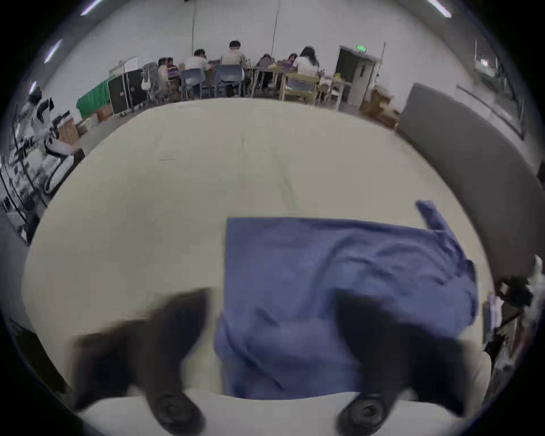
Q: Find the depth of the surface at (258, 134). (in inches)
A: 17 inches
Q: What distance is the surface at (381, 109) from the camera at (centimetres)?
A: 355 centimetres
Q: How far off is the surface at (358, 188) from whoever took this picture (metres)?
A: 0.36 metres
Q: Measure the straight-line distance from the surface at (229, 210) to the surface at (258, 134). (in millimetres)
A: 307 millimetres
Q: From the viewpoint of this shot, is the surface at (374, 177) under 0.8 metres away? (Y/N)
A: Y
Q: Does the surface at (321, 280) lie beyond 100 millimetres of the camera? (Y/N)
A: Y
